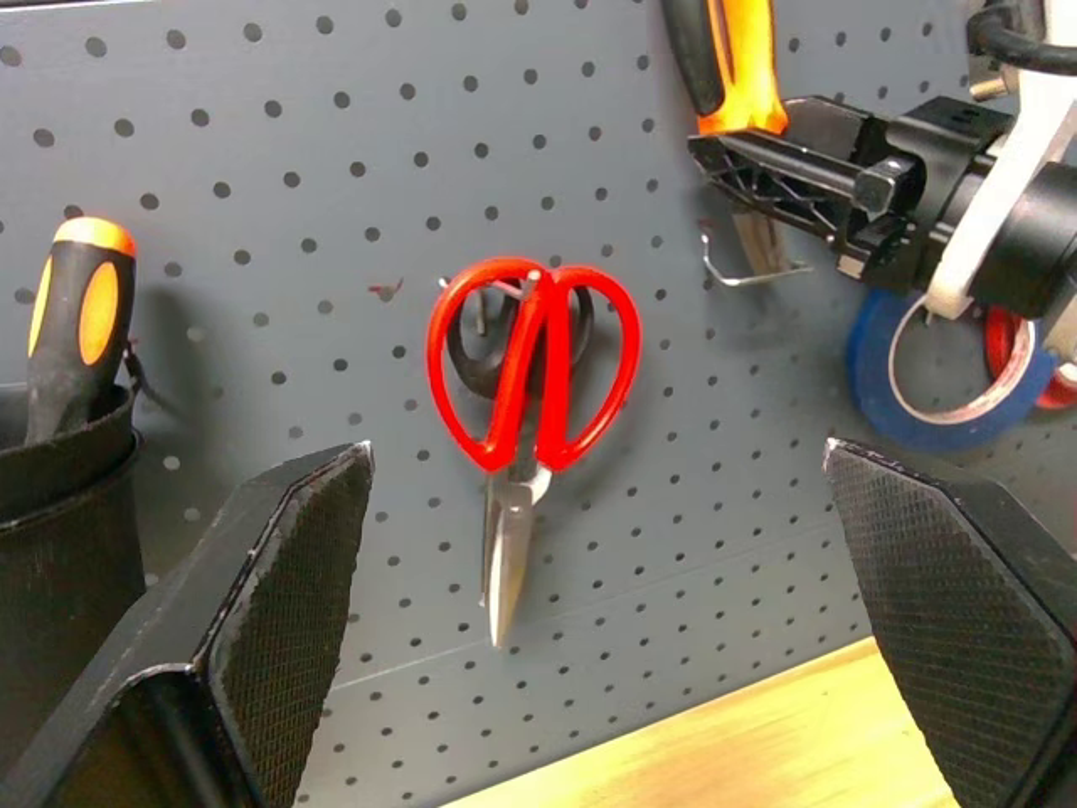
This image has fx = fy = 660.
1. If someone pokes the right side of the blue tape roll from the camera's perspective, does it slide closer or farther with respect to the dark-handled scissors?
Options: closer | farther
closer
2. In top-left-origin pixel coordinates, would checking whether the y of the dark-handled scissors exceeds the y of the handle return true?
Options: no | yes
no
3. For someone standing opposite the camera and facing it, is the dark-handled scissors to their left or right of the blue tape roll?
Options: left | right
right
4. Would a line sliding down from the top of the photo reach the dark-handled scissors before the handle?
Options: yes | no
yes
